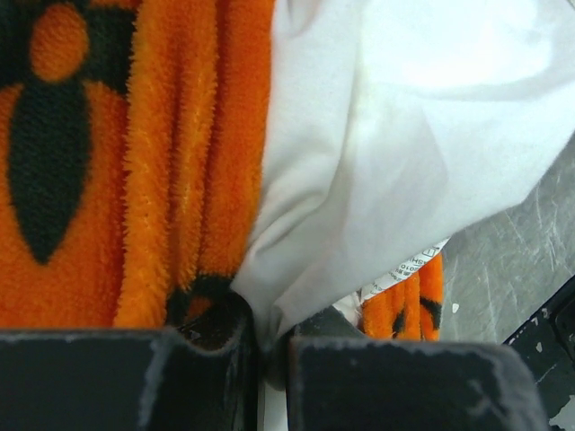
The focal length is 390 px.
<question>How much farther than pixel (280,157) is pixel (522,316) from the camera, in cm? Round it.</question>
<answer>34 cm</answer>
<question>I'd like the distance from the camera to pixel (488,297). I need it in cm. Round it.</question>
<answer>42 cm</answer>
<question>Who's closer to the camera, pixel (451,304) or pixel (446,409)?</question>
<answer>pixel (446,409)</answer>
